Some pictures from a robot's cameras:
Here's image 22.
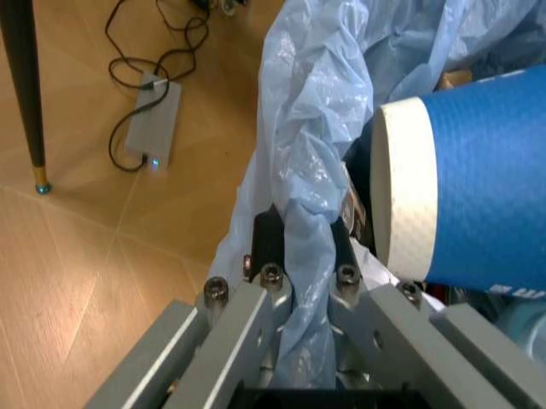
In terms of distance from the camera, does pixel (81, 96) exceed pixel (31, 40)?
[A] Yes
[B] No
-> A
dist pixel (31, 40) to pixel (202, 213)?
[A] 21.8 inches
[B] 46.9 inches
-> A
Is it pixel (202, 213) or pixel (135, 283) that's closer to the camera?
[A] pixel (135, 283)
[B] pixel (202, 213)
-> A
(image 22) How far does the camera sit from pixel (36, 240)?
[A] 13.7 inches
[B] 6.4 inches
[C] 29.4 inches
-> C
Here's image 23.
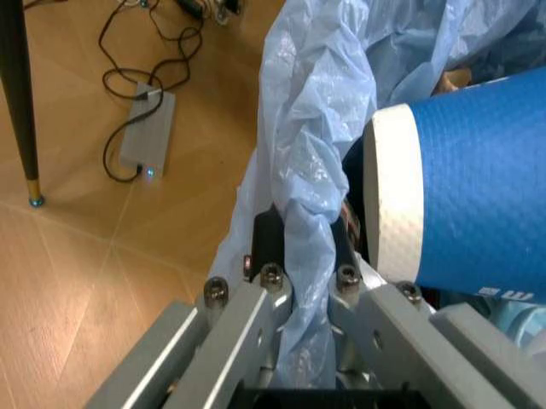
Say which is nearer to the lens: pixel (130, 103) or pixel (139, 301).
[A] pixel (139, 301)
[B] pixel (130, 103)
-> A
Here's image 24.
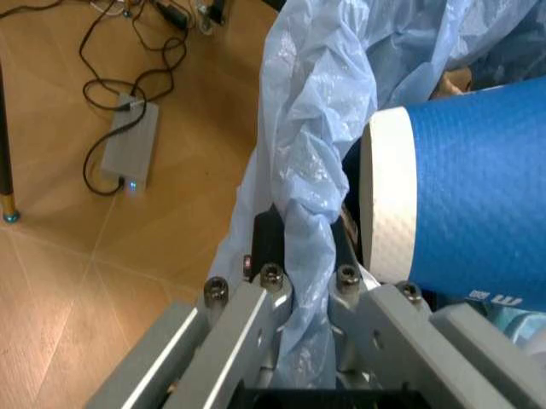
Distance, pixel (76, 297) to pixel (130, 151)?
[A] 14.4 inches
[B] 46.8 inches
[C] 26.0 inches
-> A
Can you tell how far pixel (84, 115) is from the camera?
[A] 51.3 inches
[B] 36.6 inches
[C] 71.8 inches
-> B
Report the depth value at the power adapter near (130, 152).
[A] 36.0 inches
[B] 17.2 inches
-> A
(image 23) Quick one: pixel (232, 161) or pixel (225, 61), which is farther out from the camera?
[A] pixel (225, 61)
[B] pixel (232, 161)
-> A
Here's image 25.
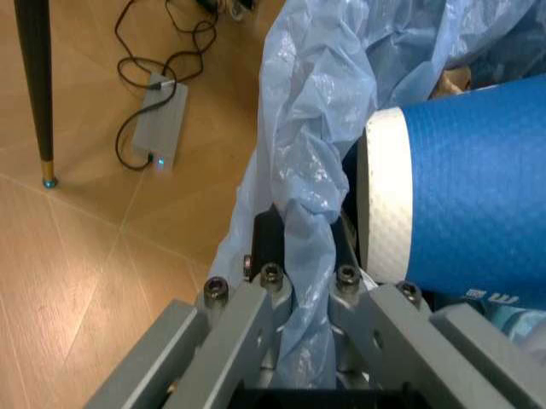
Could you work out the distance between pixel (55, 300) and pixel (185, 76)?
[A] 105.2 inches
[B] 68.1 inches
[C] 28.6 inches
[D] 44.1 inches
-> C
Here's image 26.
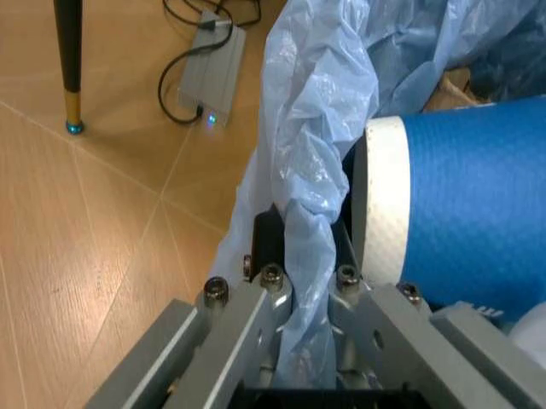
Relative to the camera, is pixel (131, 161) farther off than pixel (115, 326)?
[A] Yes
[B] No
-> A
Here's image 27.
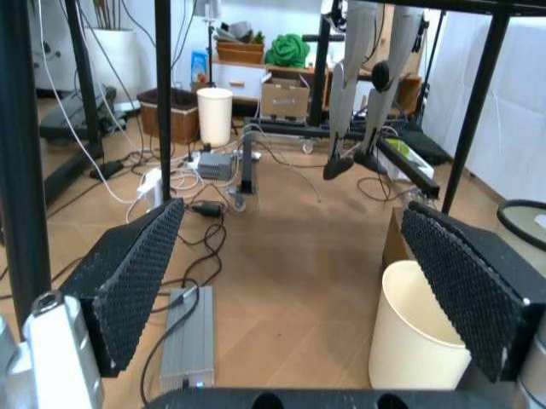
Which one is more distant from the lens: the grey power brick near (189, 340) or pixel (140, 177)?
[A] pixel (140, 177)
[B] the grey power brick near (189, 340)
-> A
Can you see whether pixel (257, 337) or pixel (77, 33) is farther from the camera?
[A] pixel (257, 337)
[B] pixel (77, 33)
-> B
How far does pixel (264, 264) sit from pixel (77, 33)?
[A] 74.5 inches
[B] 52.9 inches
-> B
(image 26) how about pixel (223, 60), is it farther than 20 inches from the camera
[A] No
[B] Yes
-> B
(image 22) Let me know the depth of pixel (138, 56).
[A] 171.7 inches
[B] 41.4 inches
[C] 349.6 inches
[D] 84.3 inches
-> B
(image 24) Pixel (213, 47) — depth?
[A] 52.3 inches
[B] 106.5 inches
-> A
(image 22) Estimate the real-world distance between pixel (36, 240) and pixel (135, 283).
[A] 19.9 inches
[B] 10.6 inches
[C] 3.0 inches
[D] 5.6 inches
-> B
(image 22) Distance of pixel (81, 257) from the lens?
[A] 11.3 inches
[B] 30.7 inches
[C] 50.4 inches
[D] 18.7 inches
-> B
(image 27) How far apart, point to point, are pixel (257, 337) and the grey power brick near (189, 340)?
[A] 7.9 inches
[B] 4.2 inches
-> A
